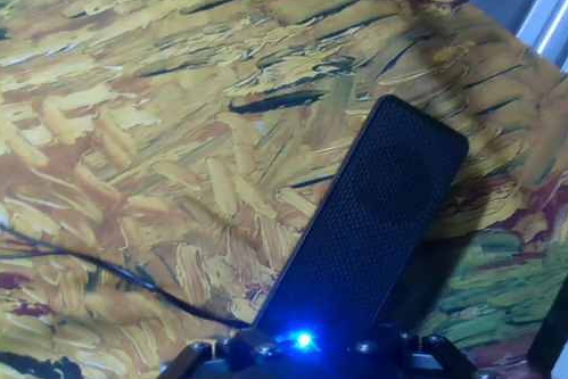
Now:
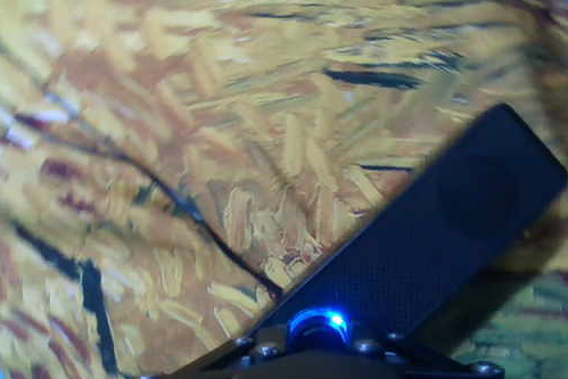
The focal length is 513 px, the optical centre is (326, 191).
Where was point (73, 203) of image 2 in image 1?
[29, 309]
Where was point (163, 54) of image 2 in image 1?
[71, 138]
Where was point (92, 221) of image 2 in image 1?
[53, 320]
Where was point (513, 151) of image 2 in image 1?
[419, 135]
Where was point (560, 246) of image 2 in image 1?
[491, 200]
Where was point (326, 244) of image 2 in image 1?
[279, 269]
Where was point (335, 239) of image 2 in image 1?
[285, 262]
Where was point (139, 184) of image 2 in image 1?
[87, 270]
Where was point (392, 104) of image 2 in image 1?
[302, 120]
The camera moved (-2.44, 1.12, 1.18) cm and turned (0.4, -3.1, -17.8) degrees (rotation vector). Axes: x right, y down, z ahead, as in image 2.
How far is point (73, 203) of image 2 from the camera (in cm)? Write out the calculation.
Match in image 1: (29, 309)
Lens distortion: small
Corrected for the turn = (29, 309) rotated by (-0.4, 3.1, 17.8) degrees = (43, 220)
Parallax in x = 43 − 73 = -30 px
Pixels from centre = 43 − 326 = -283 px
Depth = (focal length × move right − pixels from centre × move ahead) / parallax = (513 × (-2.44) − (-283) × 1.18) / (-30) = (-1251.72 − (-333.94)) / (-30) = -917.78 / (-30) = 30.6 cm
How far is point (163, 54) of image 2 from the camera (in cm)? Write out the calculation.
Match in image 1: (71, 138)
Lens distortion: small
Corrected for the turn = (71, 138) rotated by (-0.4, 3.1, 17.8) degrees = (131, 73)
Parallax in x = 131 − 163 = -32 px
Pixels from centre = 131 − 326 = -195 px
Depth = (focal length × move right − pixels from centre × move ahead) / parallax = (513 × (-2.44) − (-195) × 1.18) / (-32) = (-1251.72 − (-230.1)) / (-32) = -1021.62 / (-32) = 31.9 cm
